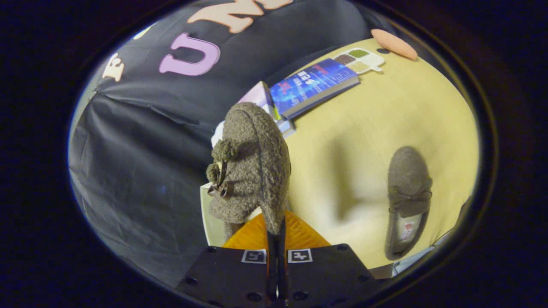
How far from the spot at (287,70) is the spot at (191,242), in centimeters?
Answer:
120.5 centimeters
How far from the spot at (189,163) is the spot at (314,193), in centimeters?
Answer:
76.3 centimeters
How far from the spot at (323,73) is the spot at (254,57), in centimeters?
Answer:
40.5 centimeters
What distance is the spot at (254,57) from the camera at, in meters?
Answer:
0.502 meters
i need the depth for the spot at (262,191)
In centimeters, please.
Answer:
10.1 centimeters
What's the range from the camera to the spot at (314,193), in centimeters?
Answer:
32.3 centimeters
